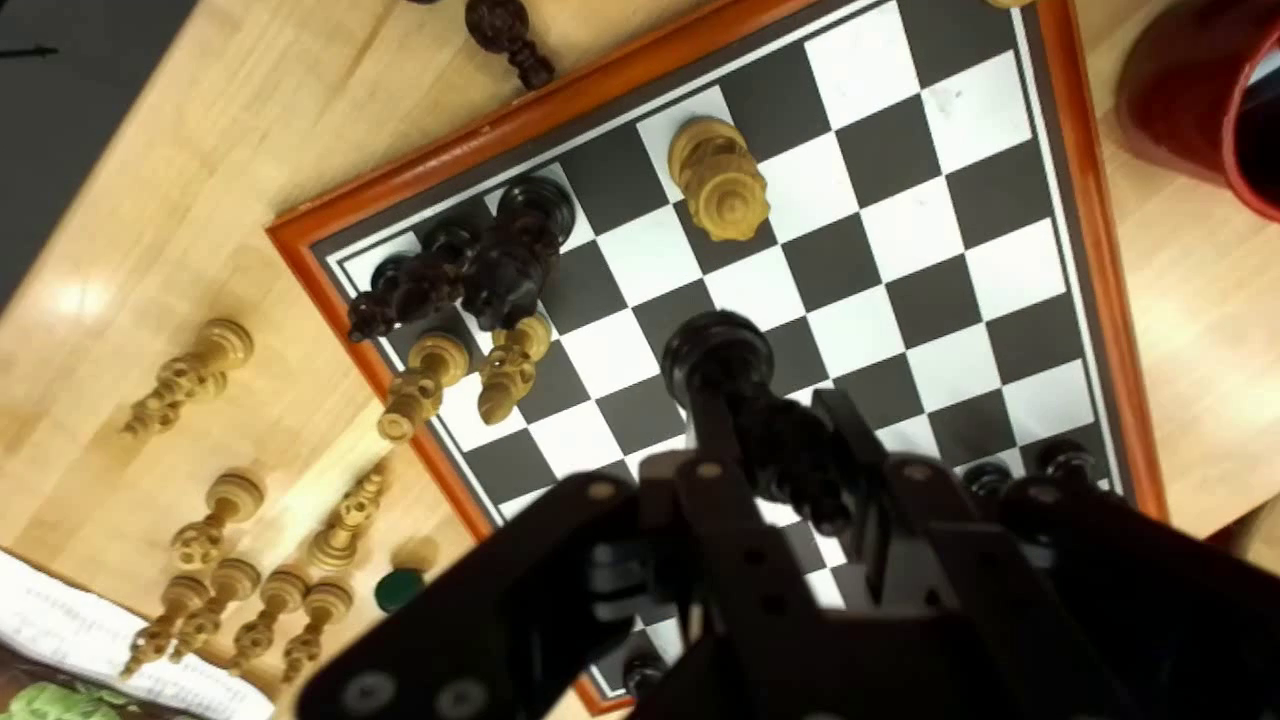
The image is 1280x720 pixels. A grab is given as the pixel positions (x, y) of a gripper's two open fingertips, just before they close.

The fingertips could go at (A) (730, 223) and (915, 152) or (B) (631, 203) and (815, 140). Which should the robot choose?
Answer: B

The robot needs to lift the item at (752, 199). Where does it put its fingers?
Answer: [[663, 211], [789, 161]]

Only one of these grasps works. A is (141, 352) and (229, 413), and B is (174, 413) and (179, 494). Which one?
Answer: A

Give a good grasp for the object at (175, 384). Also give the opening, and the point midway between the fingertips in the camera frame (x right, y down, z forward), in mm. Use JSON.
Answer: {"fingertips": [[153, 355], [220, 405]], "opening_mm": 40, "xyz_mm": [-234, 10, 379]}

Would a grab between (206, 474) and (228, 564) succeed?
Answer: Yes

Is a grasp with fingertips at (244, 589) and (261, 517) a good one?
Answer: No

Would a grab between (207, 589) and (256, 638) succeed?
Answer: No

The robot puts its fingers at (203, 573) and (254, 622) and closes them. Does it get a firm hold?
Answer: No

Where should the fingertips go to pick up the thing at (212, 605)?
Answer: [[187, 586], [229, 629]]

